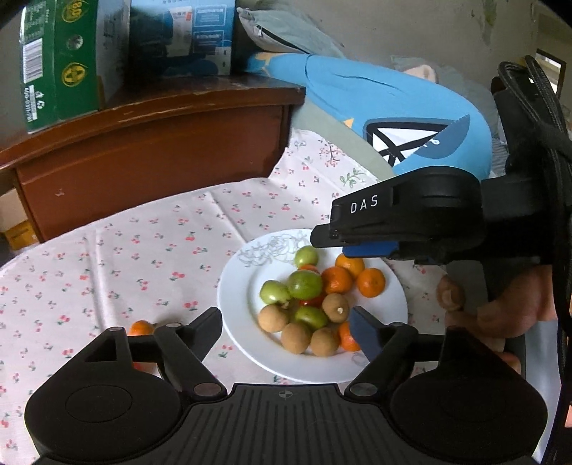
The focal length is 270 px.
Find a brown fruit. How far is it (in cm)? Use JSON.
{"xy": [334, 306], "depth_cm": 25.4}
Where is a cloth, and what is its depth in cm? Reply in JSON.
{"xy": [152, 262], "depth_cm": 30.3}
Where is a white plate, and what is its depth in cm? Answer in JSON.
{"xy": [267, 257], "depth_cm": 32.2}
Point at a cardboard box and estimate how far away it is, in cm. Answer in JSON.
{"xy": [175, 38], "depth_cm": 39.7}
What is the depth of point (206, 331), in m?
0.117
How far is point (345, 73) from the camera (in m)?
0.309
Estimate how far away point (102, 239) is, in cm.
31.6
